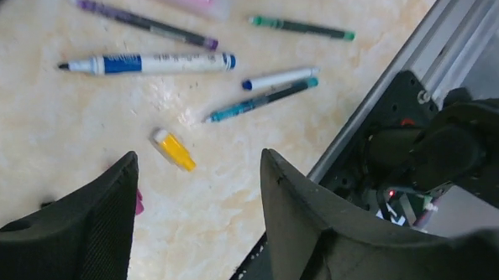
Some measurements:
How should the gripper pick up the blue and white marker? Grip it gently across the middle of its barrel.
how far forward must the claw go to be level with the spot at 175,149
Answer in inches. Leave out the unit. 3.2
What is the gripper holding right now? Nothing, its jaws are empty.
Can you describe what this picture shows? A black gripper with open jaws is above a light-coloured surface scattered with pens, markers and a small yellow and white object, with a metal edge and dark clutter on the right.
